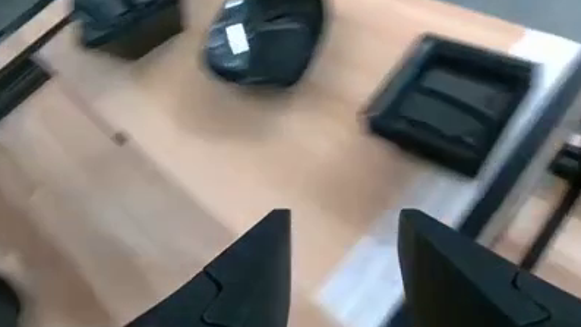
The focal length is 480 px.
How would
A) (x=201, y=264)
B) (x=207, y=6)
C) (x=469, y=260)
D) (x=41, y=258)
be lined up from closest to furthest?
(x=469, y=260) → (x=207, y=6) → (x=201, y=264) → (x=41, y=258)

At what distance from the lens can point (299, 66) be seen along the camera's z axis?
0.27 meters

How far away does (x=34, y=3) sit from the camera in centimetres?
284.9

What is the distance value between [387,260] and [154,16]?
0.771 feet

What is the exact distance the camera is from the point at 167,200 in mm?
480

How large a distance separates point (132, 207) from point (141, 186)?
24mm

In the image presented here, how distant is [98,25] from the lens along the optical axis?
351 millimetres

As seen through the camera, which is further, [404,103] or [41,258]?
[41,258]

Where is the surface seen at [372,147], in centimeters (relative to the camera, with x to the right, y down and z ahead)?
(4.5, -0.9, 25.5)

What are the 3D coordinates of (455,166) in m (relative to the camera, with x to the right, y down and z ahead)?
(0.079, 0.001, 0.222)

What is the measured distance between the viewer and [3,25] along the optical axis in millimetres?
2814

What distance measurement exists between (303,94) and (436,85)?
0.09 m

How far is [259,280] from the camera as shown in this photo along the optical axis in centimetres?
7.1

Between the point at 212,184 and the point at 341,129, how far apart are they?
0.267ft

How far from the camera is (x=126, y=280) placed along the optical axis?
0.44 meters

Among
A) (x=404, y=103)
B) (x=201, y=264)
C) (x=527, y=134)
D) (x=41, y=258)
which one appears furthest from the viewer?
(x=41, y=258)

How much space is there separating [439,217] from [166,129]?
7.35 inches

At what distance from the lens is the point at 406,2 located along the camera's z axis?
1.012 ft

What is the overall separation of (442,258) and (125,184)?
479 mm

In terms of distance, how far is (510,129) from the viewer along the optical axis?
21.3 cm

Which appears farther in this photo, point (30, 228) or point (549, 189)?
point (30, 228)

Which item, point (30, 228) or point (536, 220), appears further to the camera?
point (30, 228)

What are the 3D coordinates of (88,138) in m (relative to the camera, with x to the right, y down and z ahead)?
(-0.242, -0.030, 0.574)
